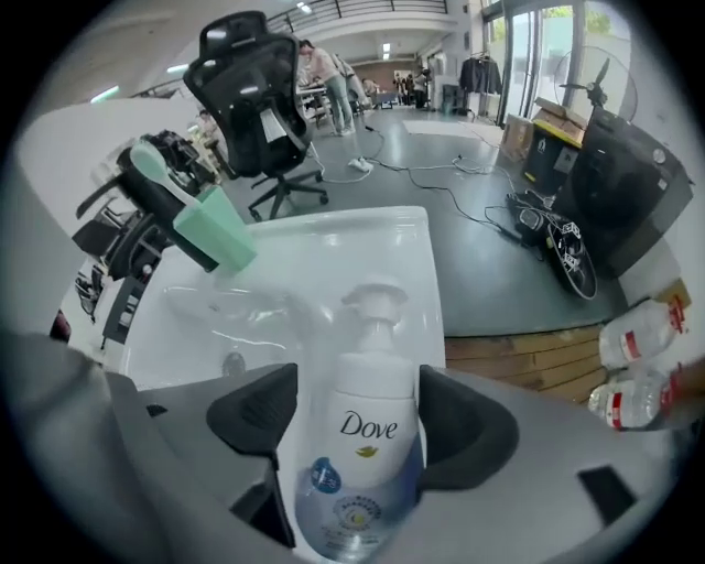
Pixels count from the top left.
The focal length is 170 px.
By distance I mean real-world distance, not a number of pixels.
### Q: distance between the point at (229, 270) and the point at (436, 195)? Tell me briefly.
They're about 122.0 centimeters apart.

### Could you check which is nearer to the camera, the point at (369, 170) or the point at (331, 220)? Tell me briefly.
I'd say the point at (331, 220).

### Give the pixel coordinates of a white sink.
(331, 259)

